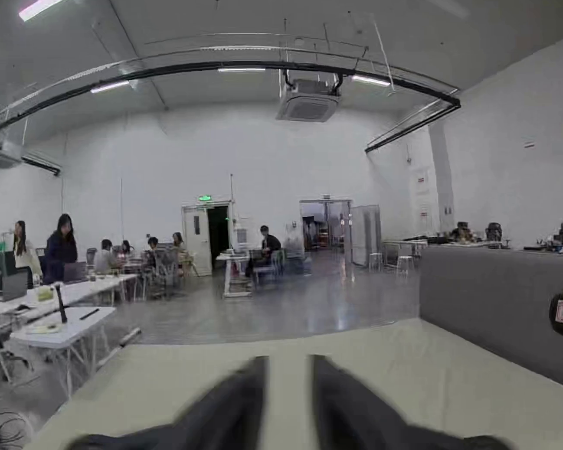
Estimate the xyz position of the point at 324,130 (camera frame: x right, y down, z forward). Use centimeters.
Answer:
(137.1, -310.4, 764.2)

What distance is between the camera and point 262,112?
7.337 metres

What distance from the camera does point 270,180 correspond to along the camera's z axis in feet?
23.908

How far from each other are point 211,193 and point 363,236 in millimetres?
4544

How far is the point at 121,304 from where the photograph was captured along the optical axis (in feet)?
12.838

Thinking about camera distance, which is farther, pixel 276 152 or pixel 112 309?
pixel 276 152

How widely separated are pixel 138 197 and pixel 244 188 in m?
3.248

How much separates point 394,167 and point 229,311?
23.963 feet

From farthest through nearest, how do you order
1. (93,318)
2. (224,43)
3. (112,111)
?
(112,111) > (224,43) > (93,318)

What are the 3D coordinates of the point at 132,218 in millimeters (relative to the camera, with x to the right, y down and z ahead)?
(-4439, -274, 6572)

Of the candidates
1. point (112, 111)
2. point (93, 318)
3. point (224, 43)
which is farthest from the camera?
point (112, 111)

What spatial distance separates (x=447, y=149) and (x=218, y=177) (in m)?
7.540

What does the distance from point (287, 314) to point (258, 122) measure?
237.71 inches

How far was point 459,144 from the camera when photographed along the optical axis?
6.388 metres

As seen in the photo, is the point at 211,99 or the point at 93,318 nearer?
the point at 93,318

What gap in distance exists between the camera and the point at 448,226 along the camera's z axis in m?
6.789

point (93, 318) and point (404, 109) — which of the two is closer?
point (93, 318)

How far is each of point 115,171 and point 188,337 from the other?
6438 millimetres

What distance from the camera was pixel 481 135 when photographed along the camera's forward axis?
5444 millimetres

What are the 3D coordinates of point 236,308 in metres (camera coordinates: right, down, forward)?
(-0.722, 1.311, 3.707)

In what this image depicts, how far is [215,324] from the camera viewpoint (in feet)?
9.878

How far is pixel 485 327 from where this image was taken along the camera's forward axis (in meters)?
0.885

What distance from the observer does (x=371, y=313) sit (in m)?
3.088
